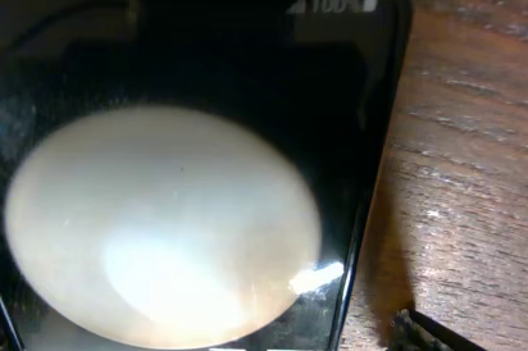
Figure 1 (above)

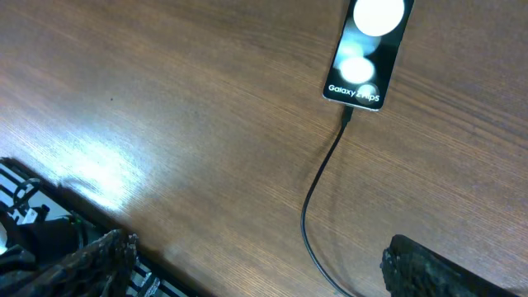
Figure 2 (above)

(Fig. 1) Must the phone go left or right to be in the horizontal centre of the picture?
Right.
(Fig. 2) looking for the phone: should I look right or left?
Right.
